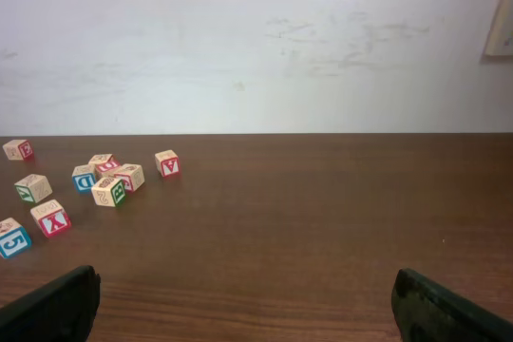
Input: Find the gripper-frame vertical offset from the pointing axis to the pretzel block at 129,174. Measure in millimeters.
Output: down: 121
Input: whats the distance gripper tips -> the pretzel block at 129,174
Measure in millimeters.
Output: 393
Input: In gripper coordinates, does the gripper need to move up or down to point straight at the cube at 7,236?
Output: down
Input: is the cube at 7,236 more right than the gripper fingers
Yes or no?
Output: No
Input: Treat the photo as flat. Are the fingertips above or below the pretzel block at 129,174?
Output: Below
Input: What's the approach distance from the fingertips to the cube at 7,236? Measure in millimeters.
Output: 210
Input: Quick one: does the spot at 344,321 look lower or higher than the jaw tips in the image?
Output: Lower
